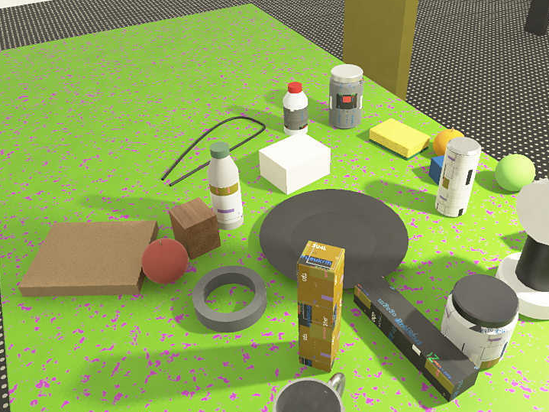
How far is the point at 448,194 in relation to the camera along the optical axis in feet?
2.725

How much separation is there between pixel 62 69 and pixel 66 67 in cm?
1.6

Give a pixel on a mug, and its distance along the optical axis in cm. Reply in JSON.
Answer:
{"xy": [310, 407], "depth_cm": 56.9}

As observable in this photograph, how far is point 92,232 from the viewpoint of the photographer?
83.8 centimetres

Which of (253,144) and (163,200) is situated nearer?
(163,200)

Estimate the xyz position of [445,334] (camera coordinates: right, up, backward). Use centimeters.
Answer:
(21.8, -16.4, -63.4)

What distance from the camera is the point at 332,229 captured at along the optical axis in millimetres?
843

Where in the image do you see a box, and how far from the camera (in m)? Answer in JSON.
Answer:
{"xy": [416, 337], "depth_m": 0.629}

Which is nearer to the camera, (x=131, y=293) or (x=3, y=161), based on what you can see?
(x=131, y=293)

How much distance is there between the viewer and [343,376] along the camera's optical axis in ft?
1.829

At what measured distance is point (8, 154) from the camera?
1.090 metres

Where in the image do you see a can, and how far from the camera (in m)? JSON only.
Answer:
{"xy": [457, 176], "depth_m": 0.802}

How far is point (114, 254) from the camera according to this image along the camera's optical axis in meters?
0.795

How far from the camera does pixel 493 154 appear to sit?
2.267 m

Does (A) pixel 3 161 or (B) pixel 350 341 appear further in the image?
(A) pixel 3 161

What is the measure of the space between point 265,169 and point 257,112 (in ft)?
0.895

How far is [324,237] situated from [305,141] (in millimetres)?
226

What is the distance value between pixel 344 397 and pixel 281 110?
2.438 ft

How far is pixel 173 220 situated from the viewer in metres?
0.802

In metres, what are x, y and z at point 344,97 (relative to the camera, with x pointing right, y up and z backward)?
(0.148, 0.229, -1.052)
